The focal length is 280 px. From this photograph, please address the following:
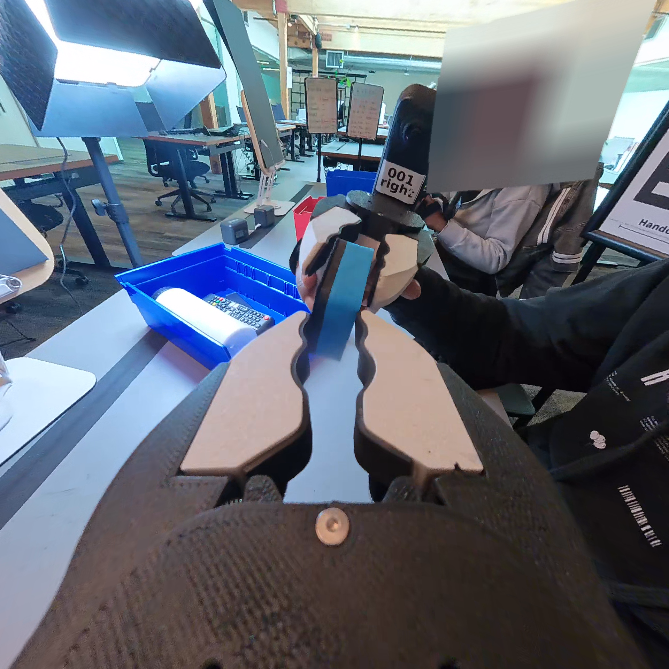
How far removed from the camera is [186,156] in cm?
312.3

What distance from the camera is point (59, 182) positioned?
150.9 cm

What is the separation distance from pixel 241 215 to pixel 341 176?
0.540 metres

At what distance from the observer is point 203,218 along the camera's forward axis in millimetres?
3148

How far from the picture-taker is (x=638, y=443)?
266mm

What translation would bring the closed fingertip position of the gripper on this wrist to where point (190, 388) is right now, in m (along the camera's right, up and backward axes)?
(-0.216, -0.090, -0.276)

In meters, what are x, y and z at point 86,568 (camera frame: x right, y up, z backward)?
(-0.042, -0.040, -0.047)

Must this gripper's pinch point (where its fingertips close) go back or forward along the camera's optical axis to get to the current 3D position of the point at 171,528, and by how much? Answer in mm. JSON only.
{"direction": "back", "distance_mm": 92}

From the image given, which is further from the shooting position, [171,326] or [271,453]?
[171,326]

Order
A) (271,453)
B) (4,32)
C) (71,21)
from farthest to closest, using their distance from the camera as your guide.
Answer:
(4,32) → (71,21) → (271,453)

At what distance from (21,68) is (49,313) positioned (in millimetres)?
1867

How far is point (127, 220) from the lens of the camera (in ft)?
2.074

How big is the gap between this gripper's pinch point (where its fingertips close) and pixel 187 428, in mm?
88

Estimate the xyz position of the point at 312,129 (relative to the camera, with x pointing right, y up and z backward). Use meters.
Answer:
(-0.165, 1.558, -2.133)

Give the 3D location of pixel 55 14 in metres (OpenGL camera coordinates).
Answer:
(-0.264, 0.303, -0.265)

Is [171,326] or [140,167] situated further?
[140,167]

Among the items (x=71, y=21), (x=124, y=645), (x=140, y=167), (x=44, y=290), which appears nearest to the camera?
(x=124, y=645)

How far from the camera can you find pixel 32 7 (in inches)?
10.55

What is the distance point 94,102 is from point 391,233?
2.041 ft

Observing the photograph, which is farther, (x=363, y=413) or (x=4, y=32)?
(x=4, y=32)

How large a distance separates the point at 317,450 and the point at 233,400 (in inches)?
12.02

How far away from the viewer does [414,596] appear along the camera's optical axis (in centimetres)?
4.2

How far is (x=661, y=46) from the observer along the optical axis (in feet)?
12.889

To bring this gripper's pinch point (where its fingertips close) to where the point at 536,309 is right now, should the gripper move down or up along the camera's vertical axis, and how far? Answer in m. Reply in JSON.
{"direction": "up", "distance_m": 0.025}

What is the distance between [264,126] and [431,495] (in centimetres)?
125.7

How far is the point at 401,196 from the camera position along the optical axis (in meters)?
0.260

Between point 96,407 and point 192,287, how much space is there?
0.909 ft
